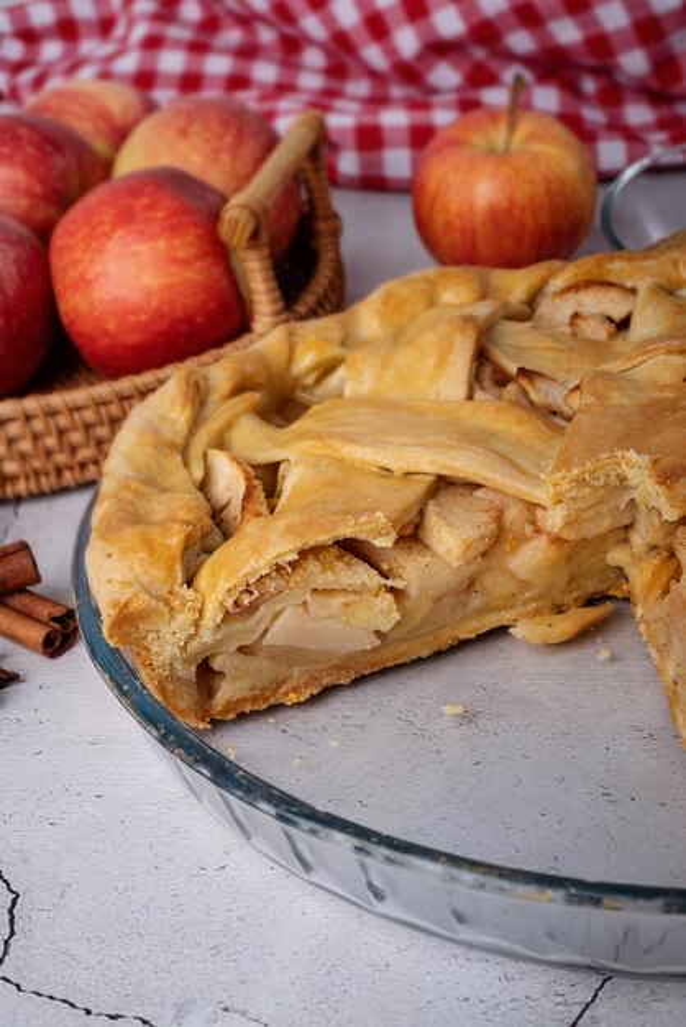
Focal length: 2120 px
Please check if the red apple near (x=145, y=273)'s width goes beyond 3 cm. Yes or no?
Yes

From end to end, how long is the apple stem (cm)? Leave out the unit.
3.2

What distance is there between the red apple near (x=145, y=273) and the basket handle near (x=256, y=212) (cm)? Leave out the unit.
4.7

